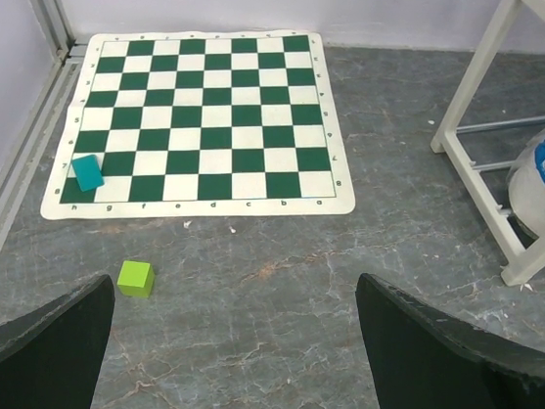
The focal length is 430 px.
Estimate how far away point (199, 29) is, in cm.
63.0
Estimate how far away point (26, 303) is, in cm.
39.1
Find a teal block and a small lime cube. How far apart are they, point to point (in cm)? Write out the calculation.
Teal block: pixel (87, 172), depth ≈ 45.5 cm
Small lime cube: pixel (136, 277), depth ≈ 37.8 cm
Gap in the image plane ≈ 12.7 cm
Depth gap = 45.5 − 37.8 = 7.7 cm
Distance = √(gap in the image plane² + depth gap²) = √(12.7² + 7.7²) = 14.9 cm
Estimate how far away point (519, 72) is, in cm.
56.6
